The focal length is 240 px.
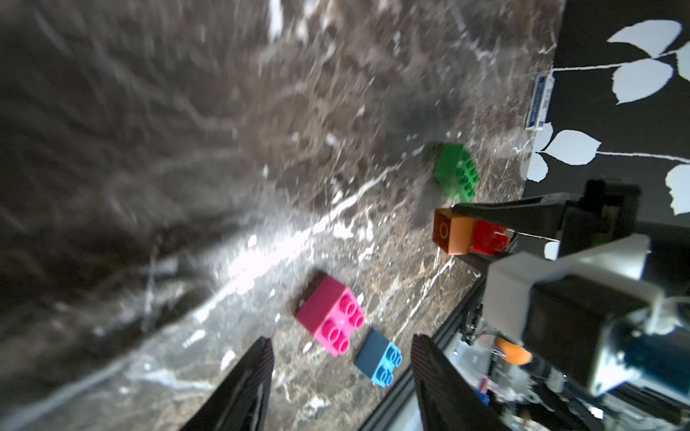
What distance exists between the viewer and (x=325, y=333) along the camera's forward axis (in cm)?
13.6

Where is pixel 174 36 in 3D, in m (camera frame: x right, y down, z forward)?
(-0.054, -0.053, 0.080)

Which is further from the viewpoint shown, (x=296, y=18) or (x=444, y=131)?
(x=444, y=131)

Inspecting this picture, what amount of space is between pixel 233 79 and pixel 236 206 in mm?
48

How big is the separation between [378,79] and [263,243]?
11.7 cm

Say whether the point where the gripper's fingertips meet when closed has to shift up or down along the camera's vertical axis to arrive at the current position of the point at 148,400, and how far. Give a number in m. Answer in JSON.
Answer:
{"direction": "down", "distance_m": 0.022}

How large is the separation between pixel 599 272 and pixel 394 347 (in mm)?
150

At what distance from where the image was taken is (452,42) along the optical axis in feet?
0.686

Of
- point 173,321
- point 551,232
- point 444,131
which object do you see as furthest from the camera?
point 444,131

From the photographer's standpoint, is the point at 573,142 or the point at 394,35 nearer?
the point at 394,35

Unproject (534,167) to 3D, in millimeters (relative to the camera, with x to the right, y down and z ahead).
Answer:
(526, -104, 646)

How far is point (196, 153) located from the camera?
9.1 centimetres

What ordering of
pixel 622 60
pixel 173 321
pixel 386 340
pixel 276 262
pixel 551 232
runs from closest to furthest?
pixel 173 321, pixel 276 262, pixel 551 232, pixel 386 340, pixel 622 60

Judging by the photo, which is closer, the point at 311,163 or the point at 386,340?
the point at 311,163

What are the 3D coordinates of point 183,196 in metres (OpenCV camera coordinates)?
(-0.058, -0.005, 0.091)

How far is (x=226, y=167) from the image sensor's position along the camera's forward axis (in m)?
0.099

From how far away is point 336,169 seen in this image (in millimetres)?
143

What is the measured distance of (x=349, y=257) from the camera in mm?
170

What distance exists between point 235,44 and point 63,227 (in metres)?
0.079

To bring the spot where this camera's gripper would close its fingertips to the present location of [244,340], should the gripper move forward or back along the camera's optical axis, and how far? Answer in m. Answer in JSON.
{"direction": "forward", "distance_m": 0.028}

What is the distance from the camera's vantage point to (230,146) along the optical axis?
0.325 feet

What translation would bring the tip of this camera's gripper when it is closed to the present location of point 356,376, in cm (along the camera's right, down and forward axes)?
(1.6, 8.7, 11.7)

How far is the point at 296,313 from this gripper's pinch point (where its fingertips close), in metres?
0.057

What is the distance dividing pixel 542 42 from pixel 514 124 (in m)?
0.163

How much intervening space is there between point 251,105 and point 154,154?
0.040 metres

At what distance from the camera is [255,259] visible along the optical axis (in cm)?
11.8

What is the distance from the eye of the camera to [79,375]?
0.264 feet
